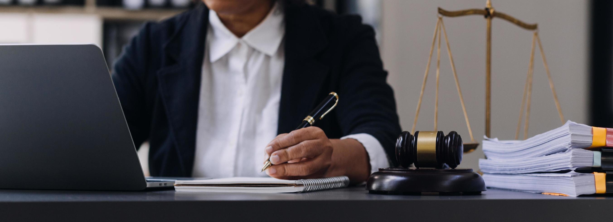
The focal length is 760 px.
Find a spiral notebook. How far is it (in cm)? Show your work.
Pixel: (260, 184)
Edge pixels: (175, 186), (347, 183)
Apparent size = sqrt((347 - 175)^2 + (186 - 183)^2) = 172 px
Real size ≈ 18.7 cm
Depth = focal length * real size / apparent size = 760 * 18.7 / 172 = 82.6 cm
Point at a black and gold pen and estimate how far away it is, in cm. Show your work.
Pixel: (314, 117)
Edge pixels: (260, 171), (337, 94)
Apparent size = sqrt((337 - 260)^2 + (171 - 94)^2) = 109 px
Real size ≈ 14.4 cm
Depth = focal length * real size / apparent size = 760 * 14.4 / 109 = 100.4 cm
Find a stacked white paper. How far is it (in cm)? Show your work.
Pixel: (542, 159)
Edge pixels: (478, 166), (599, 158)
Apparent size = sqrt((599 - 478)^2 + (166 - 158)^2) = 121 px
Real size ≈ 13.5 cm
Depth = focal length * real size / apparent size = 760 * 13.5 / 121 = 84.8 cm
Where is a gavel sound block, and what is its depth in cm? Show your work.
Pixel: (427, 167)
Edge pixels: (371, 175), (480, 175)
Apparent size = 480 - 371 = 109 px
Real size ≈ 11.7 cm
Depth = focal length * real size / apparent size = 760 * 11.7 / 109 = 81.6 cm
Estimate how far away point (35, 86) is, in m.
0.781
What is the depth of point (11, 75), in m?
0.783
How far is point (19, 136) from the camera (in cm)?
81.6
